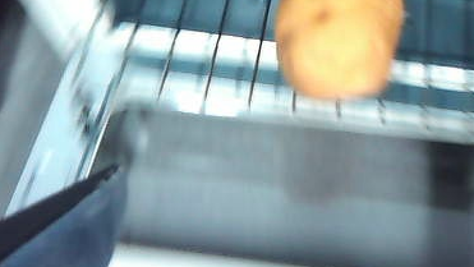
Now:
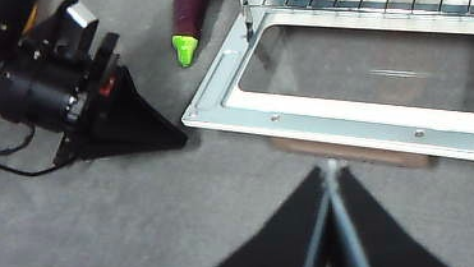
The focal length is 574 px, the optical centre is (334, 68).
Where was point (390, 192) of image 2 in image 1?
out of view
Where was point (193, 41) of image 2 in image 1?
out of view
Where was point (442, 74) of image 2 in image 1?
[394, 184]
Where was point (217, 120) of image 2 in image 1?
out of view
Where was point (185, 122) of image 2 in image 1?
out of view
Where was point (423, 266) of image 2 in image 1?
on the gripper
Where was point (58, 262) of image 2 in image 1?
out of view
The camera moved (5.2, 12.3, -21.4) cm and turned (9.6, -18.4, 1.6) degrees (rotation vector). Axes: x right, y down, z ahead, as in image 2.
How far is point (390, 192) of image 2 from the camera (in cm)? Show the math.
In image 1: out of view, so can't triangulate
Depth: about 46.5 cm
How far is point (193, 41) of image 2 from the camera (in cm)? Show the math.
In image 1: out of view, so can't triangulate
Depth: about 59.9 cm
